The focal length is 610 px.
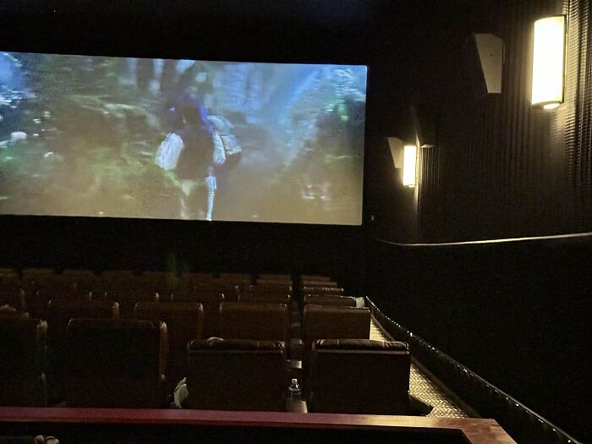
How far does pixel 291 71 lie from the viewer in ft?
34.1

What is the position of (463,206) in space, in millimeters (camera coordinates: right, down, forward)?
(1372, -125, 5039)

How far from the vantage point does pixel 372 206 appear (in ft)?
35.9

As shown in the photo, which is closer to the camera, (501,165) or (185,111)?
(501,165)

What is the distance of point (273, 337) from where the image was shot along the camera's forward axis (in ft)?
12.8

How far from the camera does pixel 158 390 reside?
267 cm

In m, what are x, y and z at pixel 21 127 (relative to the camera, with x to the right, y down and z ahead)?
(-4.56, -1.57, 10.19)

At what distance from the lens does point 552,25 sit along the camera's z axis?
3.14 m

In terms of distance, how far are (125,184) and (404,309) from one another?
5632mm

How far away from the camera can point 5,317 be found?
2945mm

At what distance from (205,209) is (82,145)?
232cm

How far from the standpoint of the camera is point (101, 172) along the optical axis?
10.3 m

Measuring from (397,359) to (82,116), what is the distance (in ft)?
29.7

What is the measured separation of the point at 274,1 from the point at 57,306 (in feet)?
24.1

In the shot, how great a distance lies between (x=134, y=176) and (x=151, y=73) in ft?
5.79

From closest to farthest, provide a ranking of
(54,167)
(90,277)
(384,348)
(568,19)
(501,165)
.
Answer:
(384,348) → (568,19) → (501,165) → (90,277) → (54,167)

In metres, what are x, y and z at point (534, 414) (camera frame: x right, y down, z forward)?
(1.10, 0.89, 2.83)

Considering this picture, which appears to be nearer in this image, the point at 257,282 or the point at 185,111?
the point at 257,282

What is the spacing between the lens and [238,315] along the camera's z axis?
3.88 meters

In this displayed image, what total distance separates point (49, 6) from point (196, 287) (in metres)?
6.63

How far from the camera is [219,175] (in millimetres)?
10344

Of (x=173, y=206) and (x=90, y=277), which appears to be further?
(x=173, y=206)

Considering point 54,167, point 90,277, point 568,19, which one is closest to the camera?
point 568,19
